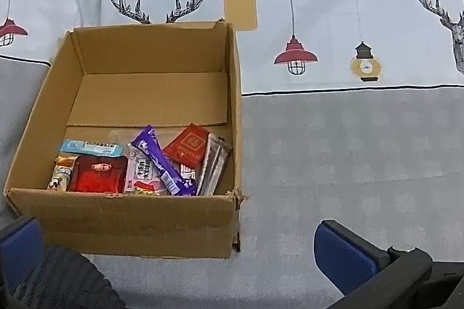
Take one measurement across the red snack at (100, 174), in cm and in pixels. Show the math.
Physical span ≈ 7.6 cm
Edge pixels: (72, 173), (125, 175)
Apparent span = √((125 − 72)² + (175 − 173)²) = 53 px
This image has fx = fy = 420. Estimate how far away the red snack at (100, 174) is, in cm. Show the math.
Distance from the camera = focal length × physical span ÷ apparent span = 420 × 7.6 ÷ 53 = 60.2 cm
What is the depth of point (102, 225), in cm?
49.7
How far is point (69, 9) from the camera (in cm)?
75.3
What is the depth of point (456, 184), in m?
0.542
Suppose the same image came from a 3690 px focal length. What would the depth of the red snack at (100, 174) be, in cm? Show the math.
Distance from the camera = focal length × physical span ÷ apparent span = 3690 × 7.6 ÷ 53 = 529.1 cm
